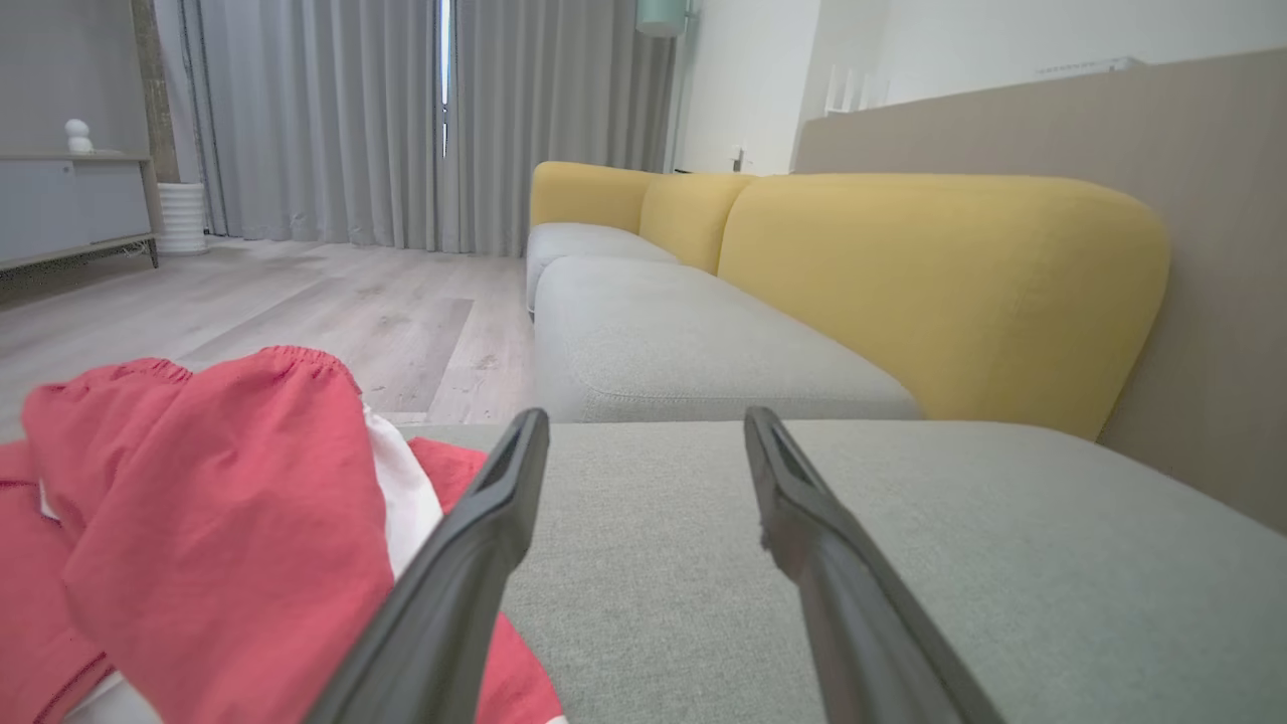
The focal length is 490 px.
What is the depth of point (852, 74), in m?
1.72
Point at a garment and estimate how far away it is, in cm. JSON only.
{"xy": [212, 549], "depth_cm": 17.2}
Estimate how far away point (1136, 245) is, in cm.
66.6
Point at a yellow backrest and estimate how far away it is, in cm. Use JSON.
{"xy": [980, 280], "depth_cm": 71.9}
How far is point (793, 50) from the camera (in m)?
1.82
